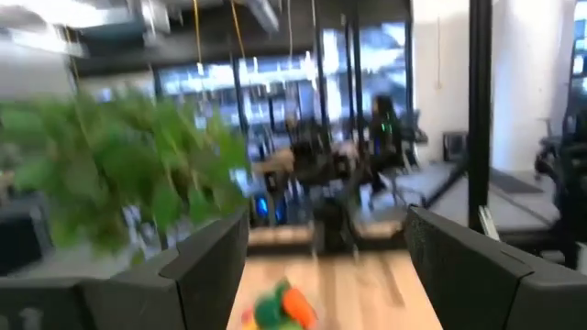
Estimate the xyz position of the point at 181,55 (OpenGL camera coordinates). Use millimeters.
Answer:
(-1813, 1780, -4653)

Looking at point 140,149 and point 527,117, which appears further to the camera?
point 527,117

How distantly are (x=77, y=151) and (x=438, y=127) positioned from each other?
4.99 meters

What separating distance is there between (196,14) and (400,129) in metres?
3.83

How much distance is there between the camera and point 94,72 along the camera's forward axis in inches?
186.45

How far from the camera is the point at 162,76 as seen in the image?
473.1 cm

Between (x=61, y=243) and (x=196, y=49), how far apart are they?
496.9cm

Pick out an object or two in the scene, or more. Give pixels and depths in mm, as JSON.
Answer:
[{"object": "produce", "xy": [279, 307], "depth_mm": 500}]

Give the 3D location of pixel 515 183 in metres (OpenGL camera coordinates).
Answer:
(2.959, -0.207, -3.963)

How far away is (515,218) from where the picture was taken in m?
2.99

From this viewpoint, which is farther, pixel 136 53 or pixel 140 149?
pixel 136 53

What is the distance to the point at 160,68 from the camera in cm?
470.7

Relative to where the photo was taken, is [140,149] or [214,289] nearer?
[214,289]

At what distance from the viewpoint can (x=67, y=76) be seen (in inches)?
179.78

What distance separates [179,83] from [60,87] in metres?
1.75

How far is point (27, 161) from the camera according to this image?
0.749 ft

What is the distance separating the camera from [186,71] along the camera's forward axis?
4.69m

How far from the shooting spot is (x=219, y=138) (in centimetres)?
28.9
